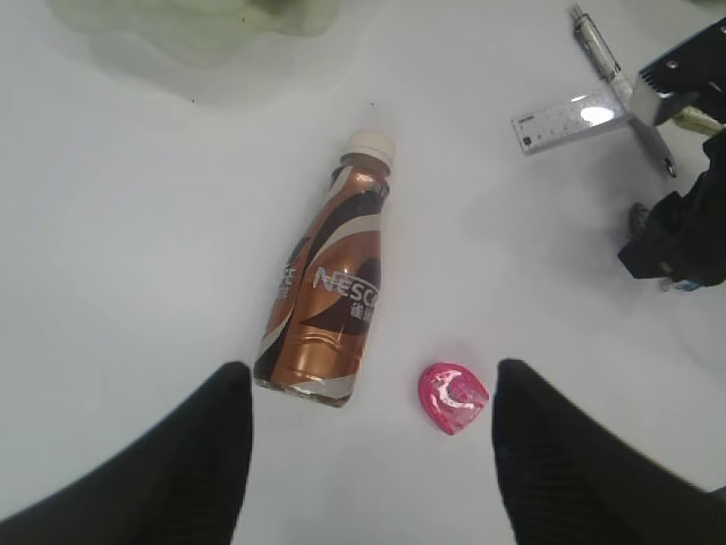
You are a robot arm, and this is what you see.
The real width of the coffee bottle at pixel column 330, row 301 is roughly 0.05 m.
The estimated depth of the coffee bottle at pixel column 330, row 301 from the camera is 0.30 m.
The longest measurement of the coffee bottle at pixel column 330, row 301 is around 0.16 m.
